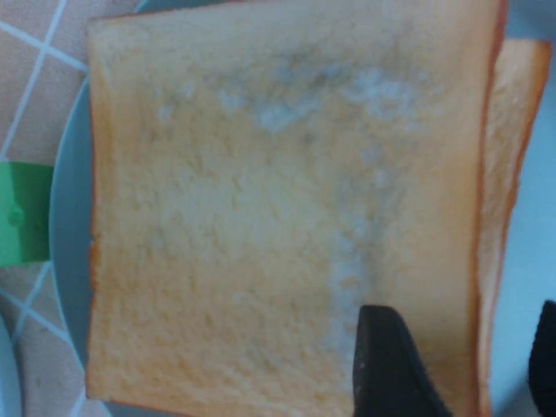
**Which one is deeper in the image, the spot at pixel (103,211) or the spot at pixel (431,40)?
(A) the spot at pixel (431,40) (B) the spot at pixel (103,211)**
(B) the spot at pixel (103,211)

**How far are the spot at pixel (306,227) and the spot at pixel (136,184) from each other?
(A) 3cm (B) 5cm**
(B) 5cm

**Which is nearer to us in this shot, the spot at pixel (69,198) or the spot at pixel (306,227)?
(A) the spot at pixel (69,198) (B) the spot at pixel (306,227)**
(B) the spot at pixel (306,227)

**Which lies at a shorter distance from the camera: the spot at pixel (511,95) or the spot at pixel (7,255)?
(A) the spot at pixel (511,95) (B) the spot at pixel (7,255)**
(A) the spot at pixel (511,95)

